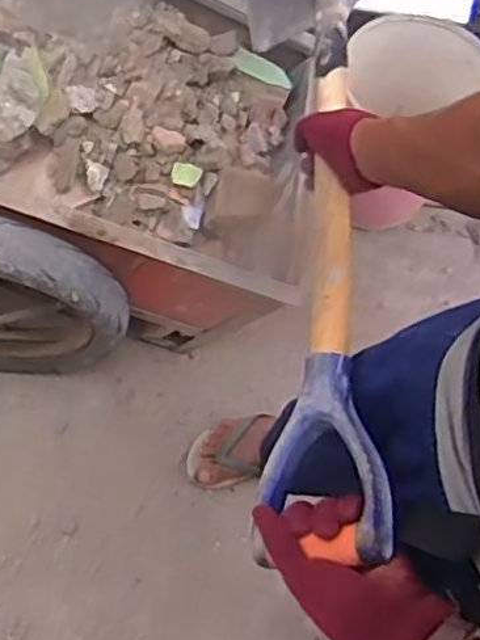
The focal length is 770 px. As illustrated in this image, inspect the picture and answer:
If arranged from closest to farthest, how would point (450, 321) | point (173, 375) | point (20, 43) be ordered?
point (450, 321) < point (20, 43) < point (173, 375)

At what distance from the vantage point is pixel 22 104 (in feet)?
3.848

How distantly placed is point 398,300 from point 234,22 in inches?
25.92

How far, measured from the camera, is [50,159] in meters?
1.246

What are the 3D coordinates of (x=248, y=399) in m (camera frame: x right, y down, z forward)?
(0.015, 0.151, 1.516)

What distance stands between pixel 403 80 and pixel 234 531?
2.947ft

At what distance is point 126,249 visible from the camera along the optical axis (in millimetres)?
1082

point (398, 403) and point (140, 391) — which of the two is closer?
point (398, 403)

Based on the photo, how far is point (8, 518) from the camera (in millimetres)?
1408

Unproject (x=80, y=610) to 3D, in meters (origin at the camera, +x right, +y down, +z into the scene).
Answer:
(-0.282, 0.509, 1.379)

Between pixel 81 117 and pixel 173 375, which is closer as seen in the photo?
pixel 81 117

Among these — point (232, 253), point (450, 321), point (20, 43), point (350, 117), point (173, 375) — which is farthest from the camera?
point (173, 375)

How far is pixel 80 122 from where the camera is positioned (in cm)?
123.8

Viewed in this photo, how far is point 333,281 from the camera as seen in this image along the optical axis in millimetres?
715

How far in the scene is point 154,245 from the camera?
3.575 feet

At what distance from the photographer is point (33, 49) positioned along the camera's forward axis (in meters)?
1.212

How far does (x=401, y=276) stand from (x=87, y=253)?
0.769 metres

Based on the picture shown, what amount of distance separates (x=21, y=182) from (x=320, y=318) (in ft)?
2.410

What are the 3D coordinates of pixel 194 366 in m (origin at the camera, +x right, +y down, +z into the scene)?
(-0.090, 0.090, 1.516)

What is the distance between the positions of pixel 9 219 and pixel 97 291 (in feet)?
0.572

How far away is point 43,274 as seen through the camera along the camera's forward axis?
1.046 meters

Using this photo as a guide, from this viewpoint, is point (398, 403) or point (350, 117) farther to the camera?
point (350, 117)

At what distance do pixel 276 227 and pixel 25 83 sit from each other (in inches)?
19.10
